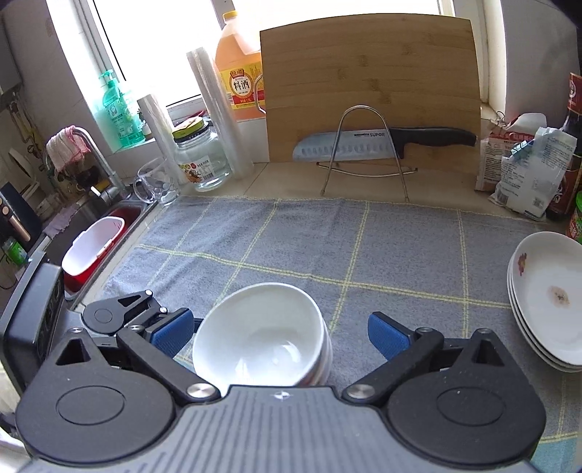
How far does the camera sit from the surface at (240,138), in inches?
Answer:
20.7 inches.
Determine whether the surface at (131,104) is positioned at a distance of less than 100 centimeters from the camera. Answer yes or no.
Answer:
Yes.
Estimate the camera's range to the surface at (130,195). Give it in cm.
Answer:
72.9 centimeters.
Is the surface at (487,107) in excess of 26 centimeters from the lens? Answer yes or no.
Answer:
Yes.
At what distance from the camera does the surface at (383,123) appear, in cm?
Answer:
35.2 centimeters.
